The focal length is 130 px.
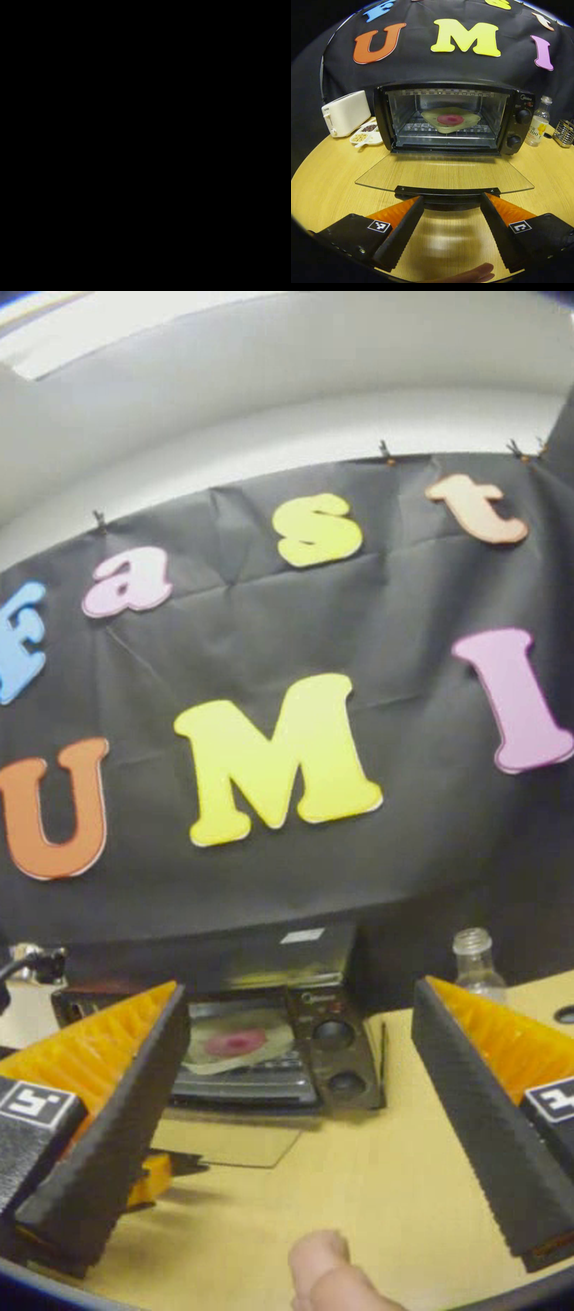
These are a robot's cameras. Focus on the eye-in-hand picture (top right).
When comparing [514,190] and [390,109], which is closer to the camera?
[514,190]

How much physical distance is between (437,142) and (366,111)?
1.418ft

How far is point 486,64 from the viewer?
44.5 centimetres

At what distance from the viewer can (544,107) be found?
0.246 meters

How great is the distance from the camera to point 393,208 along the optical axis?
4.23 inches

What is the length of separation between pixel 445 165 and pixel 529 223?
245 mm

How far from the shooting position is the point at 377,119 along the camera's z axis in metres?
0.261

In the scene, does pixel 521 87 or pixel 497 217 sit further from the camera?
pixel 521 87

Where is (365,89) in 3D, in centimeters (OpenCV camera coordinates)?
(-36.8, -30.6, 54.3)

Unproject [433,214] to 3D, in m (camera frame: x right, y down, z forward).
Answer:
(-0.004, 0.146, 0.187)

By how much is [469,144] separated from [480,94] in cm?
14.2

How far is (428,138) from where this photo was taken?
0.325m

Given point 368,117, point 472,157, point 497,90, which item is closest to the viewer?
point 497,90

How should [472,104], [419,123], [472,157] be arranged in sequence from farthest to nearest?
[472,104]
[419,123]
[472,157]

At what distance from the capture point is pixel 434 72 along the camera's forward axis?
501mm

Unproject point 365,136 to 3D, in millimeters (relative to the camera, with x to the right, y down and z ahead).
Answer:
(-244, -22, 405)

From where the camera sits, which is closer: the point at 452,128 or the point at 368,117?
the point at 452,128

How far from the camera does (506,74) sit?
1.457ft

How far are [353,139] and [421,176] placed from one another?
0.305 meters

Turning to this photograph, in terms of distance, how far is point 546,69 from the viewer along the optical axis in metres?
0.350

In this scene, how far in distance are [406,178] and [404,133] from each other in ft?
0.444

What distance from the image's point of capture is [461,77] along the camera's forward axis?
0.501 metres

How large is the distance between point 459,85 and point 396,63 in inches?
18.64
